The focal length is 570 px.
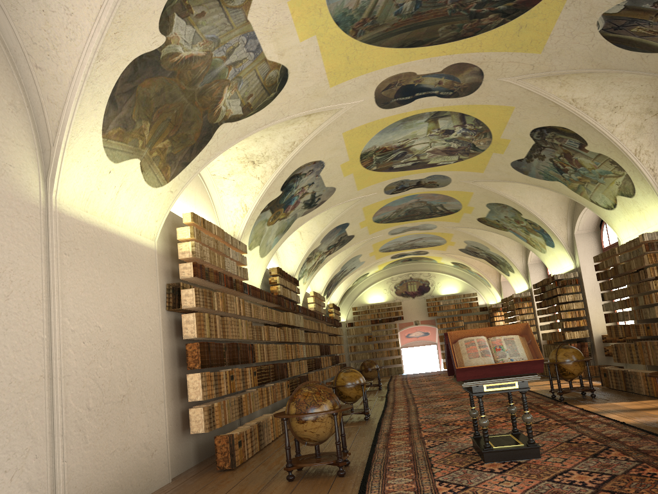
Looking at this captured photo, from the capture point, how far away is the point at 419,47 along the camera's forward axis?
36.4 feet

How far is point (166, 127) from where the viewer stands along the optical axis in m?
9.17

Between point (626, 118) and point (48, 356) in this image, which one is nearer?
point (48, 356)

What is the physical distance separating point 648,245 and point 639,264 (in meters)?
0.67

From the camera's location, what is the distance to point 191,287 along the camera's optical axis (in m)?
11.3

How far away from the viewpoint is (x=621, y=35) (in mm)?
10057

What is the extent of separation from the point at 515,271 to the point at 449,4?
73.3 ft

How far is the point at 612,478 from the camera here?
6698 millimetres

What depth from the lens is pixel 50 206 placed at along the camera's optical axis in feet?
23.8

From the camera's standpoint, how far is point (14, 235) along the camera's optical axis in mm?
6576

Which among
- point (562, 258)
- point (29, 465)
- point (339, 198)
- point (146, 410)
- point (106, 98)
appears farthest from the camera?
point (562, 258)

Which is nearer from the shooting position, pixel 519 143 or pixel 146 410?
pixel 146 410

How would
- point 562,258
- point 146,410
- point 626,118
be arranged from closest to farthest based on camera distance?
point 146,410, point 626,118, point 562,258

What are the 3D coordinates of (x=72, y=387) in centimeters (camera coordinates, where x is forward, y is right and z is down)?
(717, -323, 162)

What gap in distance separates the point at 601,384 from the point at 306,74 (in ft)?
44.0

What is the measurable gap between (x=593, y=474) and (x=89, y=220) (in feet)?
24.5

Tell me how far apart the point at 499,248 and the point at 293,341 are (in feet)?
45.8

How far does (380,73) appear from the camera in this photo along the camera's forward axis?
466 inches

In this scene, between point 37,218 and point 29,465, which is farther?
point 37,218

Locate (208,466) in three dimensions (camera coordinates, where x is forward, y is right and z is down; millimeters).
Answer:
(10851, -2295, 3950)

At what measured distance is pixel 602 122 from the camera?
524 inches

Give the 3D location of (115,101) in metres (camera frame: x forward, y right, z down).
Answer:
(7.78, -2.92, -2.14)

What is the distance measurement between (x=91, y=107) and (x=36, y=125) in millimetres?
706
